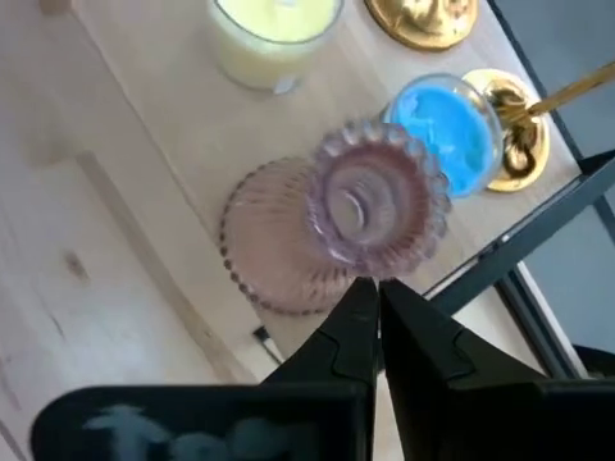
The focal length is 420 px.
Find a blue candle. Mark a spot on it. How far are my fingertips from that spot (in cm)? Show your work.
Where the fingertips would meet: pixel (386, 299), depth ~ 10.9 cm
Blue candle: pixel (451, 128), depth ~ 17.7 cm
Forward = object depth - fingertip depth = 17.7 - 10.9 = 6.8 cm
Right of the fingertips ~ 3.4 cm
Down from the fingertips ~ -6.1 cm
Total distance = sqrt(forward**2 + right**2 + down**2) = sqrt(6.8**2 + 3.4**2 + (-6.1)**2) = 9.7 cm
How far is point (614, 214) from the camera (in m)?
1.633
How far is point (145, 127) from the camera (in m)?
0.170
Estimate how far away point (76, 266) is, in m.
0.282
